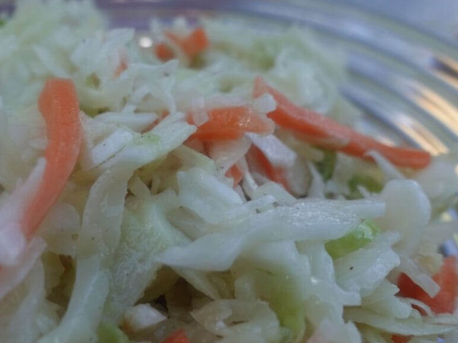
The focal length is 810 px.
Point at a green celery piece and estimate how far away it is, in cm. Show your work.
Position in the image: (353, 239)
Opposite edges: (328, 253), (377, 225)
Size in the image = √((377 − 328)² + (253 − 225)²) = 56 px
Real size ≈ 1.0 cm
Distance = focal length × real size ÷ size in the image = 810 × 1.0 ÷ 56 = 14.5 cm
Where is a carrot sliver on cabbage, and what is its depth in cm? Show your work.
Position in the image: (334, 131)
Opposite edges: (253, 94), (424, 166)
Size in the image = √((424 − 253)² + (166 − 94)²) = 186 px
Real size ≈ 4.0 cm
Distance = focal length × real size ÷ size in the image = 810 × 4.0 ÷ 186 = 17.4 cm
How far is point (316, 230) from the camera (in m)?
0.14
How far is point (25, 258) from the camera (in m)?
0.13
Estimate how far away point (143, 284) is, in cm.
13.8
